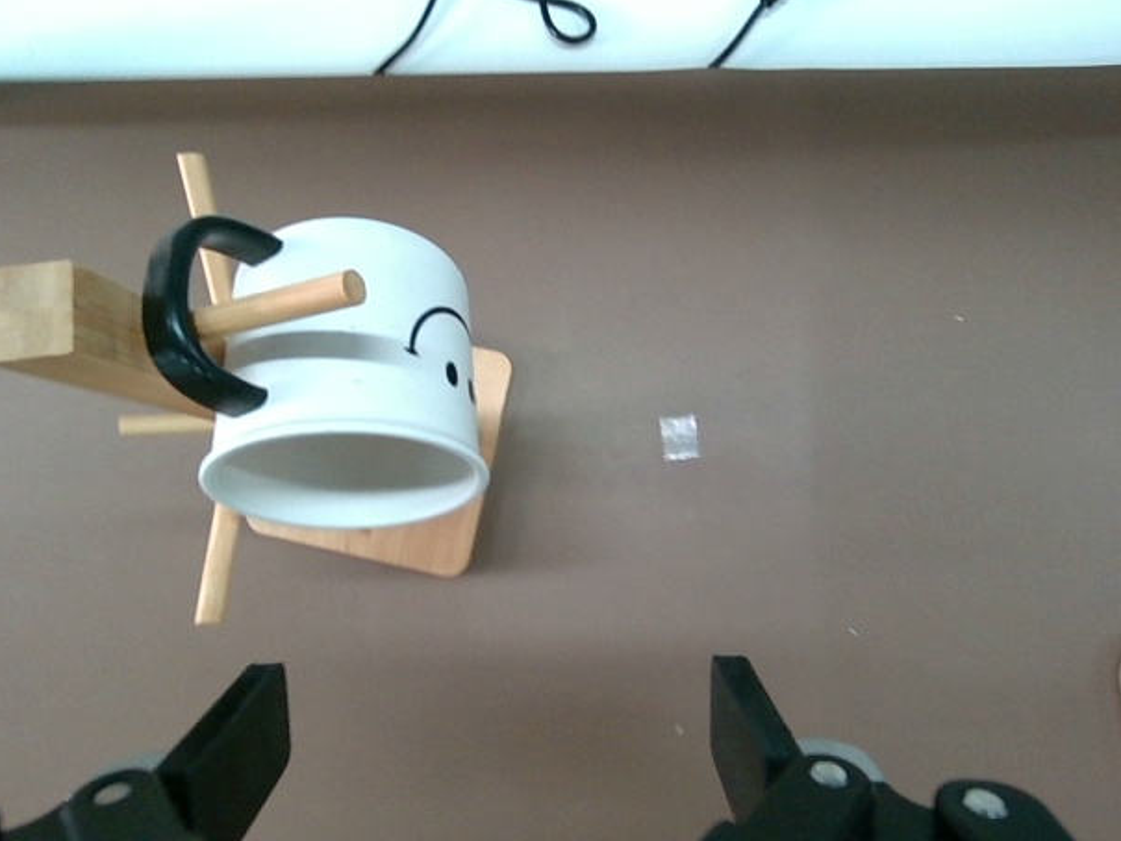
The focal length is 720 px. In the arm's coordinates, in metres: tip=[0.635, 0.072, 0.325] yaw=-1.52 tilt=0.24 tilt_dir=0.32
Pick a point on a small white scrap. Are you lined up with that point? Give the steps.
Small white scrap: at (680, 432)
Where the gripper would land: (568, 564)
Gap right in the picture ≈ 0.081 m
Gap up in the picture ≈ 0.090 m
Picture right, in the arm's axes = (cos(yaw), sin(yaw)) = (cos(-1.52), sin(-1.52)) = (0.051, -0.999)
Picture up, in the arm's axes = (-sin(yaw), cos(yaw)) = (0.999, 0.051)
Move = gap right × picture right + gap up × picture up = 0.081 × (0.051, -0.999) + 0.090 × (0.999, 0.051) = (0.094, -0.076) m
Goal = tip + move = (0.635, 0.072) + (0.094, -0.076) = (0.729, -0.004) m
Length of the move = √(0.094² + (-0.076)²) = 0.121 m
Lined up (within 0.02 m)? 0.121 ≥ 0.02, so no
